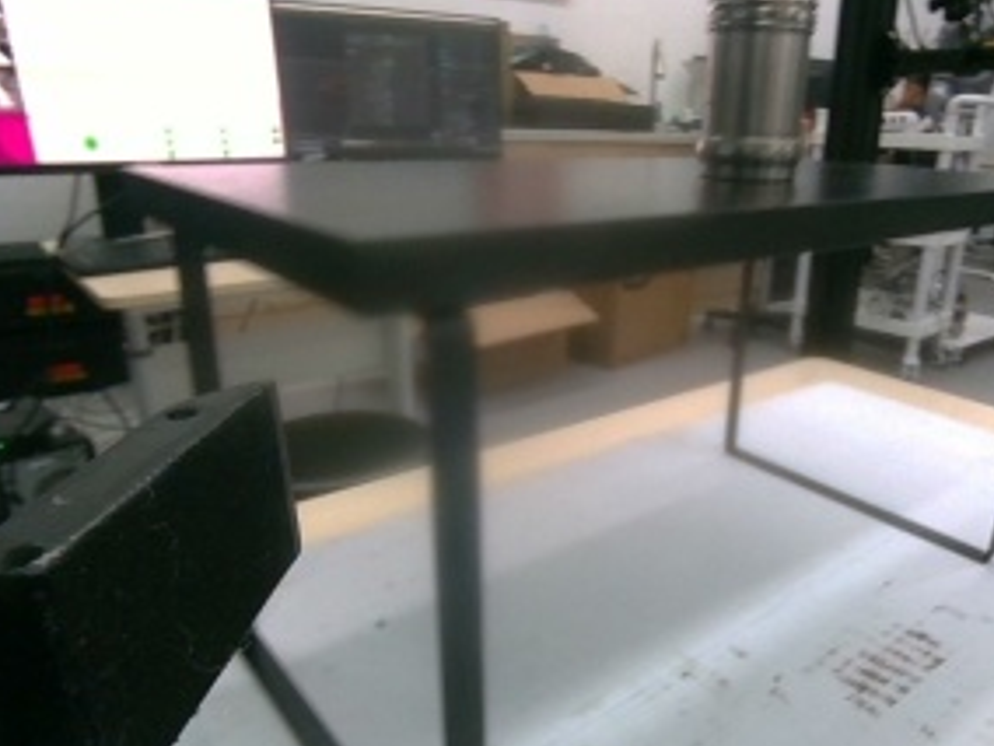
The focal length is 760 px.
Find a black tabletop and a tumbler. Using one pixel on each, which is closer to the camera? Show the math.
Black tabletop: pixel (544, 218), depth ≈ 17.0 cm
Tumbler: pixel (761, 68), depth ≈ 28.3 cm
Depths: 17.0 < 28.3
Answer: black tabletop
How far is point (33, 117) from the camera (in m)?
1.30
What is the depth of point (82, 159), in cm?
135.4
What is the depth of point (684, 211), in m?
0.19
